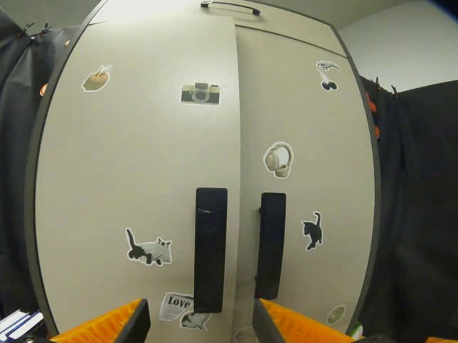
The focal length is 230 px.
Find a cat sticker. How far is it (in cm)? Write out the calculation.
Pixel: (152, 253)
Edges: (129, 244), (171, 256)
Span in the image = √((171 − 129)² + (256 − 244)²) = 44 px
Physical span ≈ 4.9 cm
Distance from the camera = focal length × physical span ÷ span in the image = 230 × 4.9 ÷ 44 = 25.6 cm
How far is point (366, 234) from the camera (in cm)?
30.7
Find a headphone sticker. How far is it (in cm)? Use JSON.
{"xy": [279, 155], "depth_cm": 27.4}
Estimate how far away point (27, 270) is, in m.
0.52
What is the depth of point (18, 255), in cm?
50.3
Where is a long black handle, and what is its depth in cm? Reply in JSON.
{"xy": [272, 211], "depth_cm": 24.9}
